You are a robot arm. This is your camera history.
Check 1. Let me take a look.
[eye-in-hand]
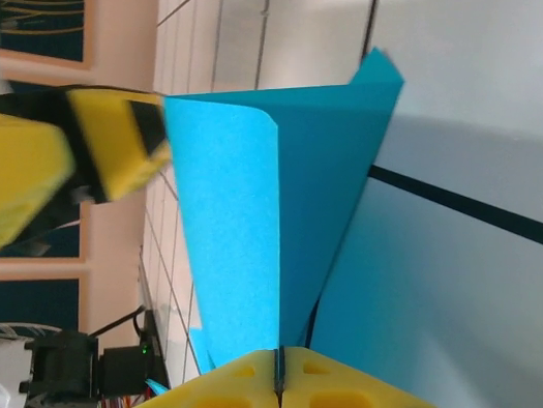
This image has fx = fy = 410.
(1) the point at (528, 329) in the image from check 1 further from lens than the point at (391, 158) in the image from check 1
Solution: No
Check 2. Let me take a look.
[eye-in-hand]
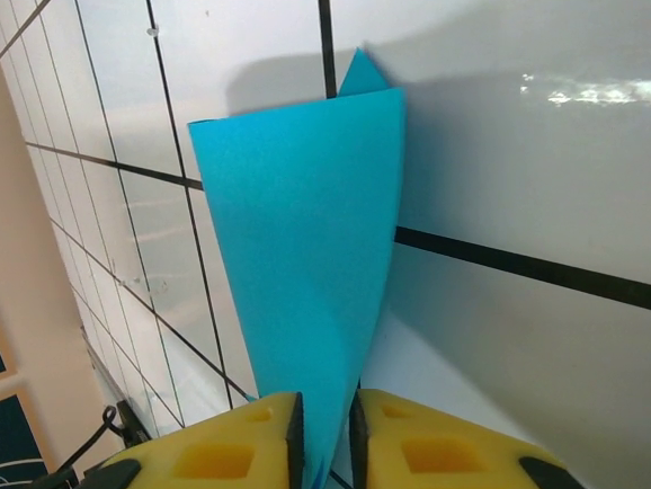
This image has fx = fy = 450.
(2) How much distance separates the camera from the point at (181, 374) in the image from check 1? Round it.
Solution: About 0.39 m
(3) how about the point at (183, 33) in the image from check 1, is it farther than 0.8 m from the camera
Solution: No
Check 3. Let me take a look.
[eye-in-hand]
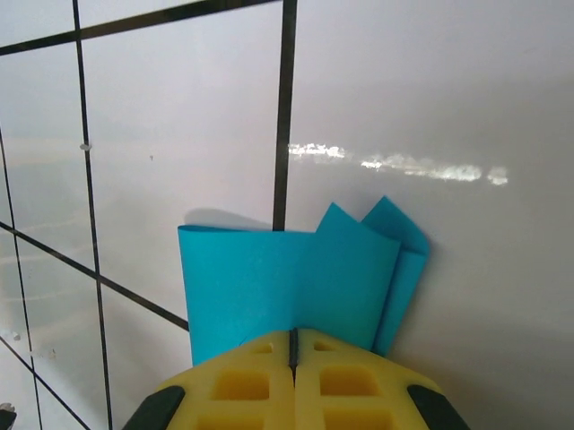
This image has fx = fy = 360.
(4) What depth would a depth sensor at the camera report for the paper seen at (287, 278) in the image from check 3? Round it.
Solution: About 0.09 m
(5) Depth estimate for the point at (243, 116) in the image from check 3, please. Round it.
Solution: About 0.09 m
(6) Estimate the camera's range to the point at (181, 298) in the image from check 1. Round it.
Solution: About 0.40 m
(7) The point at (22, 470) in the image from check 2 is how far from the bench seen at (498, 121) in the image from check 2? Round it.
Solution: About 0.89 m
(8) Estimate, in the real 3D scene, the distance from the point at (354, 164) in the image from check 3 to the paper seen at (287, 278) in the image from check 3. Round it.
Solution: About 0.03 m
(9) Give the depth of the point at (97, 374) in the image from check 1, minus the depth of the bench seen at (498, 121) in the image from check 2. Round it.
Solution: 0.40 m
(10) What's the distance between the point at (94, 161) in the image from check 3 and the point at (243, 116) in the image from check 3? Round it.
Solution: About 0.08 m
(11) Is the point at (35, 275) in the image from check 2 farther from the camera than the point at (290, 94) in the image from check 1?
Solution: Yes
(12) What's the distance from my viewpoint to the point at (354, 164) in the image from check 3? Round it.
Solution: About 0.08 m
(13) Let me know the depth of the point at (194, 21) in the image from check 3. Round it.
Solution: About 0.10 m
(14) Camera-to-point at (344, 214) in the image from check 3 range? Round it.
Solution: About 0.08 m
